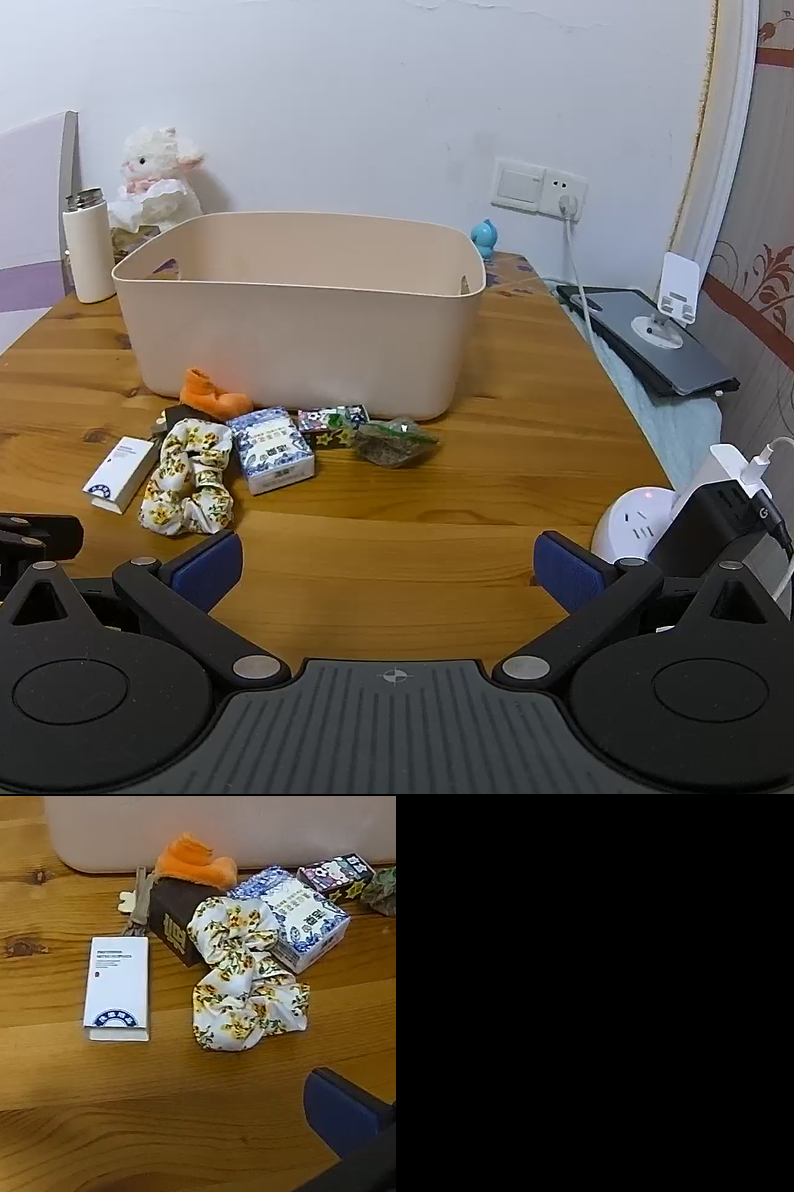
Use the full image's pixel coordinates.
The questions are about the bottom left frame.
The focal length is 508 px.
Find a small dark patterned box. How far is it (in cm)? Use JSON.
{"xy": [337, 874], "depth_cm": 31.0}
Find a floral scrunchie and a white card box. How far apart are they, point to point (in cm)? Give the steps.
Floral scrunchie: at (242, 975), depth ~ 24.1 cm
White card box: at (118, 989), depth ~ 25.9 cm
Difference in the image plane ~ 6.1 cm
Depth difference = 25.9 - 24.1 = 1.8 cm
Straight-line distance = sqrt(difference in the image plane**2 + depth difference**2) = sqrt(6.1**2 + 1.8**2) = 6.4 cm
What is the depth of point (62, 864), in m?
0.350
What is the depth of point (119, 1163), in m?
0.213
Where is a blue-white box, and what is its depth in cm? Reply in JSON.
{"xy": [303, 917], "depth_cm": 28.3}
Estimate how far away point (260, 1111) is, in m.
0.230
